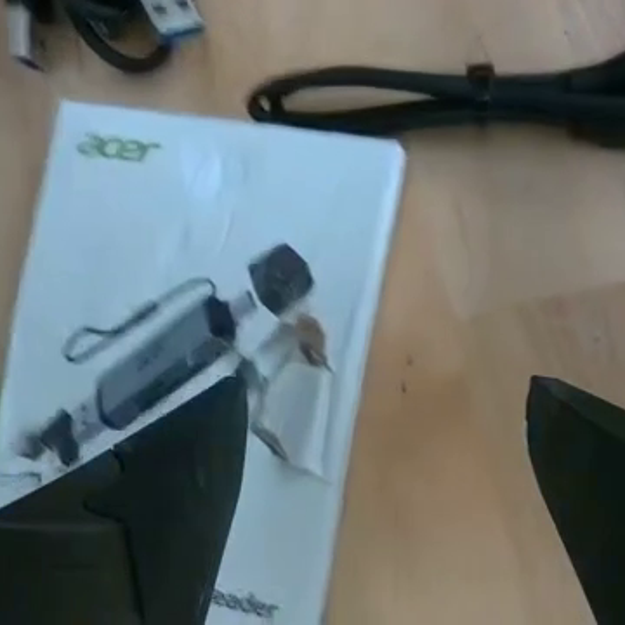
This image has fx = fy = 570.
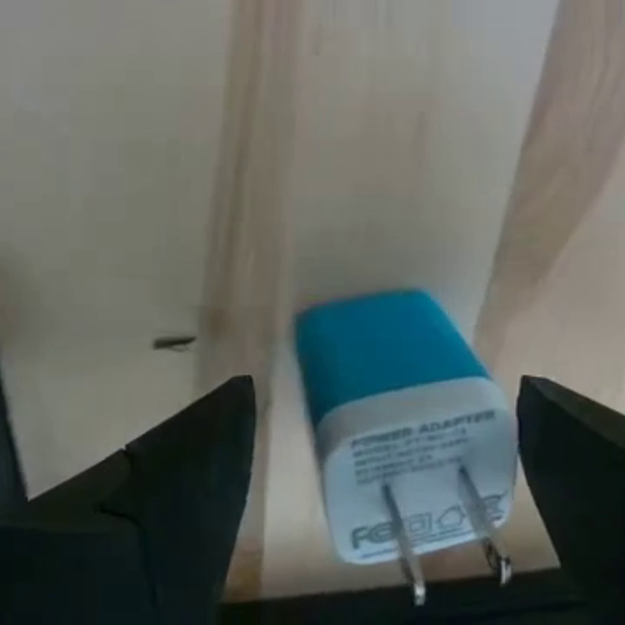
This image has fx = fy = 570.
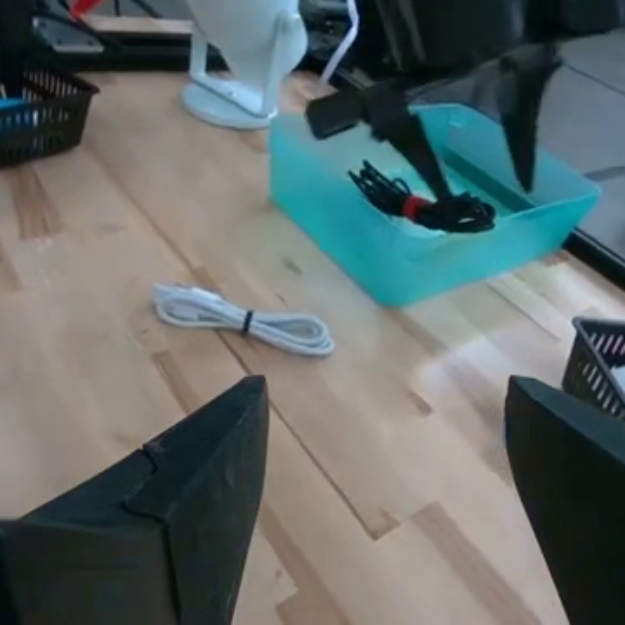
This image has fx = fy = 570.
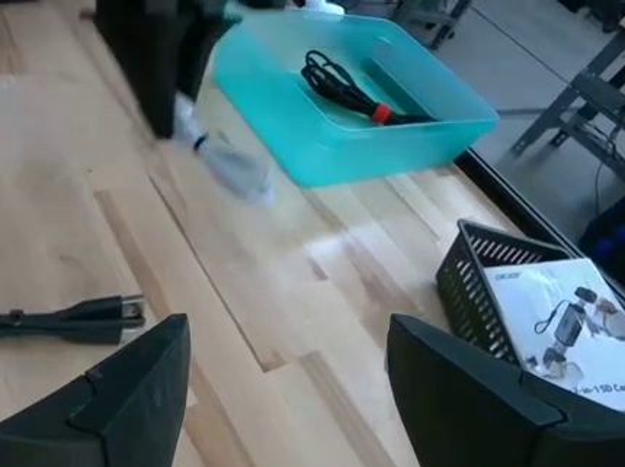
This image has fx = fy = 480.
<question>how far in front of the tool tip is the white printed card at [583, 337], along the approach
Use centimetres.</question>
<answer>17.6 cm.</answer>
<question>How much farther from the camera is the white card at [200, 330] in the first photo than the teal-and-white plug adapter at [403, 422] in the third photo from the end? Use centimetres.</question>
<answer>4.0 cm.</answer>
